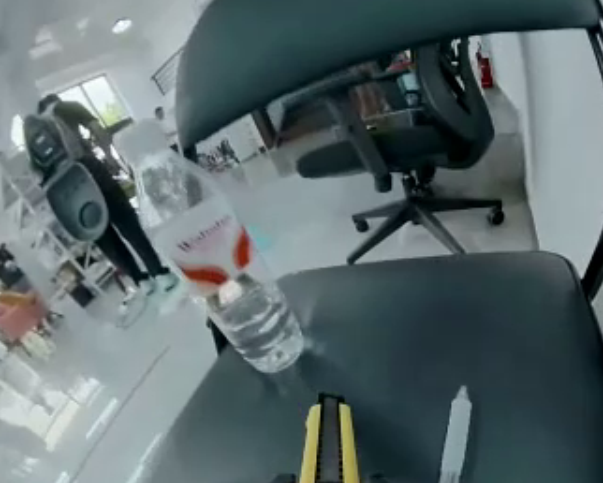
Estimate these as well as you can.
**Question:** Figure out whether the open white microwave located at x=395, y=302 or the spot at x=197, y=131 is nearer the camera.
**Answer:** No open white microwave in view, so I can't say.

**Question:** Give the depth of the spot at x=302, y=289 relative to the camera. Round it.
**Answer:** roughly 37 cm

**Question:** What is the true 3D distance from the spot at x=218, y=322 to the spot at x=190, y=135? Round it.
**Answer:** roughly 24 cm

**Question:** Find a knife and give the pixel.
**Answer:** This photo doesn't show any knife.

**Question:** Tell me how far it is between the thin white tube located at x=454, y=437 and the spot at x=529, y=379. Round it.
**Answer:** roughly 7 cm

**Question:** For this image, determine the depth of the office chair located at x=416, y=148. Round it.
**Answer:** roughly 75 cm

